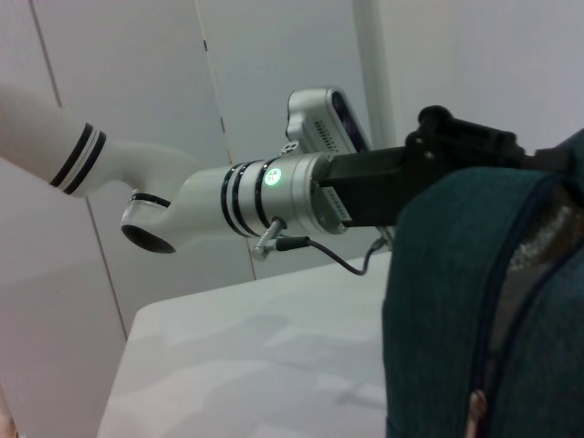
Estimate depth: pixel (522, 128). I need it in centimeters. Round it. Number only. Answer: 73
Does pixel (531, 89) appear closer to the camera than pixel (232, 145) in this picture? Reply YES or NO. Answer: YES.
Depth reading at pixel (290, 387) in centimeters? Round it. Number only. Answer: 41
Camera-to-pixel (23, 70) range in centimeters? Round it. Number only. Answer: 115
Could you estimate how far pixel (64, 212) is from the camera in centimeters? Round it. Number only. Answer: 124
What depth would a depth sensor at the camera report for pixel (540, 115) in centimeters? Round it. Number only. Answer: 69
